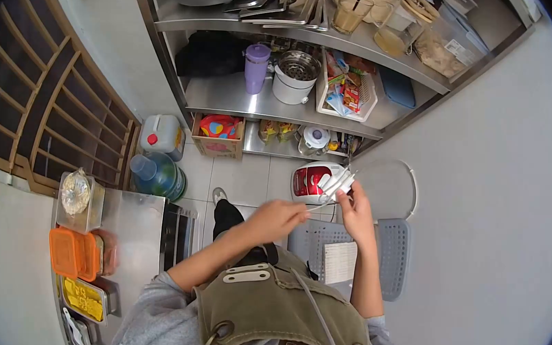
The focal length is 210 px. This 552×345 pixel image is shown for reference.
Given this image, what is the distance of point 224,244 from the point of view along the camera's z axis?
353mm

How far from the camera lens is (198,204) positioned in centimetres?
134.4

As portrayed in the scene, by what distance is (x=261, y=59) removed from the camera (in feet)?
2.225

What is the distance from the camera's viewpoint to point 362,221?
13.36 inches

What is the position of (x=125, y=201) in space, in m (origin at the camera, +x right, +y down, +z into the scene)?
(-0.533, 0.097, 0.600)

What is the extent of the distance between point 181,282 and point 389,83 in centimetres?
90.8

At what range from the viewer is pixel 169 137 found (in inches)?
43.93

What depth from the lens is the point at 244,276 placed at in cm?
25.9

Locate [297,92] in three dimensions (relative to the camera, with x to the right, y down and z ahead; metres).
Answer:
(0.088, -0.334, 0.825)

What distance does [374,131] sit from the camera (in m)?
0.940

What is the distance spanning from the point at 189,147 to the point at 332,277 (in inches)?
50.93

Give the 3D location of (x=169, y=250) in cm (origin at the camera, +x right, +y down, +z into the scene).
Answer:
(-51.6, 37.7, 87.6)

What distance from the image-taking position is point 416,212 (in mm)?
707

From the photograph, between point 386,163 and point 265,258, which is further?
point 386,163

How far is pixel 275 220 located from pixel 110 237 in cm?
66.7

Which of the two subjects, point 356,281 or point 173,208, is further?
point 173,208

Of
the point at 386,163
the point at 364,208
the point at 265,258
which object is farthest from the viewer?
the point at 386,163

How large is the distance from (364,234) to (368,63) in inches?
28.19

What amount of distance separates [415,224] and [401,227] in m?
0.078

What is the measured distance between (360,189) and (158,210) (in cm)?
61.0

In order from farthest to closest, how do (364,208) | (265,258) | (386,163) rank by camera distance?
1. (386,163)
2. (265,258)
3. (364,208)

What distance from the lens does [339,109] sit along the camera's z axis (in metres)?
0.816
